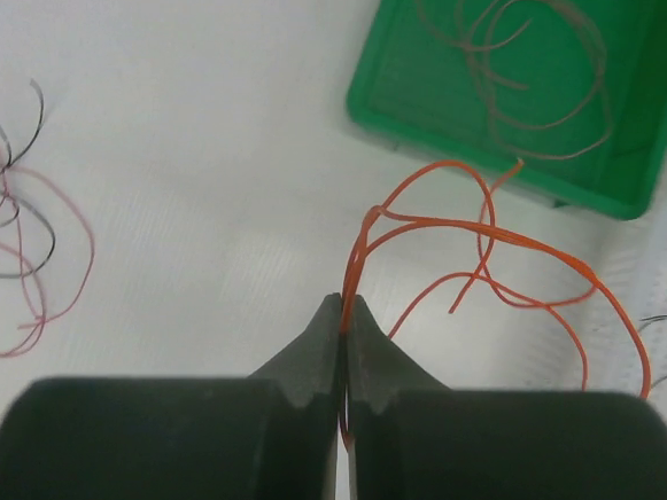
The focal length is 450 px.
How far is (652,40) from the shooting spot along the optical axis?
0.389 meters

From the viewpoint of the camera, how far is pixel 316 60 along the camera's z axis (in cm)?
39.7

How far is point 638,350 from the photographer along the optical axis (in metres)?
0.378

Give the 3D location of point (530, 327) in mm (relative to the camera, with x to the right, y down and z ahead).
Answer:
(174, 68, 387)

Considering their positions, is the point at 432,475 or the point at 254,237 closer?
the point at 432,475

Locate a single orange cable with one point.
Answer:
(516,245)

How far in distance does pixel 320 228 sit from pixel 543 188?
0.181 metres

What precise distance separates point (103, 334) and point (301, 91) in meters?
0.268

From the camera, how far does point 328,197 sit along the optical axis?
0.390m

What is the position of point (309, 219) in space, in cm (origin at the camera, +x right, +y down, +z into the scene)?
(-2.1, -2.6, 38.8)

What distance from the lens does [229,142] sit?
1.280 ft

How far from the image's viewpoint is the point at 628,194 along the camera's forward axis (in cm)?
35.0

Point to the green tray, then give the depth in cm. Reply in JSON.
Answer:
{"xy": [402, 79], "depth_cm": 39.8}

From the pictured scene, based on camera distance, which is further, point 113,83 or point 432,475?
point 113,83

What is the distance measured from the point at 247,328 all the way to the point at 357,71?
22.5 cm

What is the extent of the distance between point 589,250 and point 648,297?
6.7 cm

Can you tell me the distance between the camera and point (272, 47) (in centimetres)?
39.6

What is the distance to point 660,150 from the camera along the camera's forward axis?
0.340 metres
